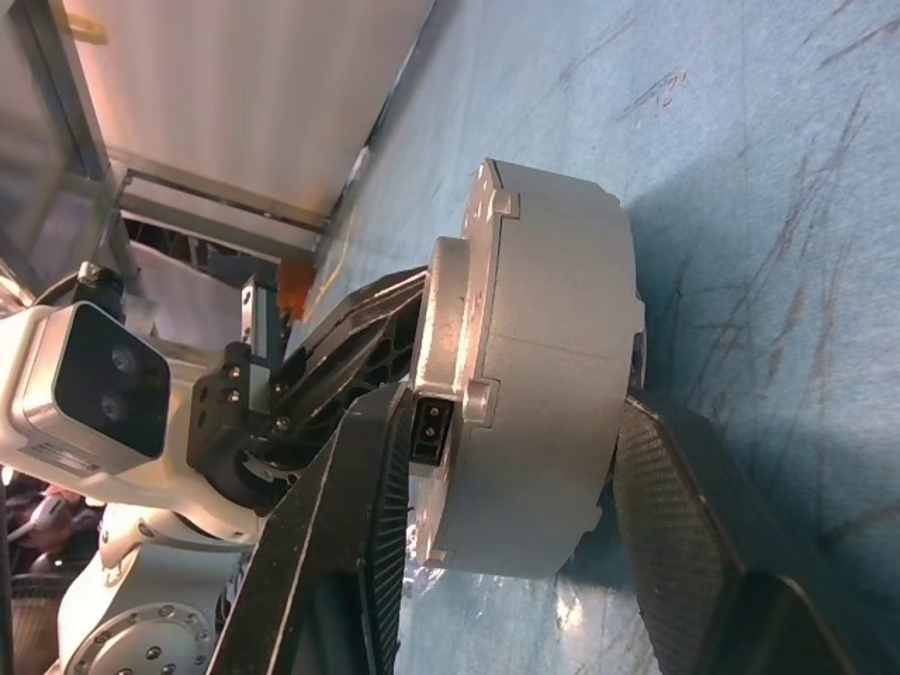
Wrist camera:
required jaw opening for the motor housing:
38 millimetres
distance from camera to the motor housing:
93 millimetres
longest side of the motor housing:
86 millimetres
